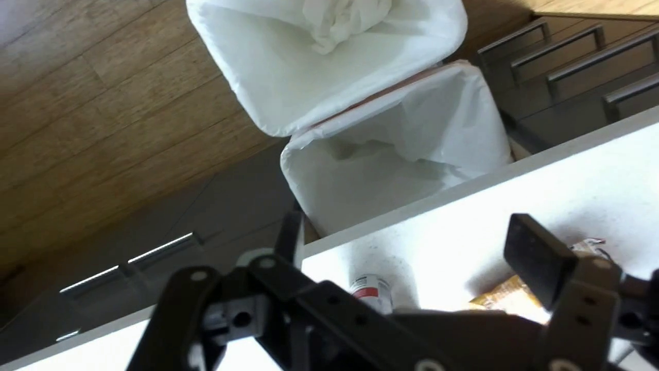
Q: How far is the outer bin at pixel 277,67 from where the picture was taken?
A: about 78.1 centimetres
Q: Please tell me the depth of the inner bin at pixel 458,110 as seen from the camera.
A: about 63.8 centimetres
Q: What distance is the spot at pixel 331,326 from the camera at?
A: about 8.3 centimetres
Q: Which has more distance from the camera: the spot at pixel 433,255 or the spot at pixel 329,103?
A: the spot at pixel 329,103
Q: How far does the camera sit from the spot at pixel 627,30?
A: about 68.3 centimetres
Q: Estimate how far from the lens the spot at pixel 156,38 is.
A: about 126.1 centimetres
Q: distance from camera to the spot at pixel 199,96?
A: about 133.2 centimetres
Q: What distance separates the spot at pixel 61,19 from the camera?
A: about 125.1 centimetres
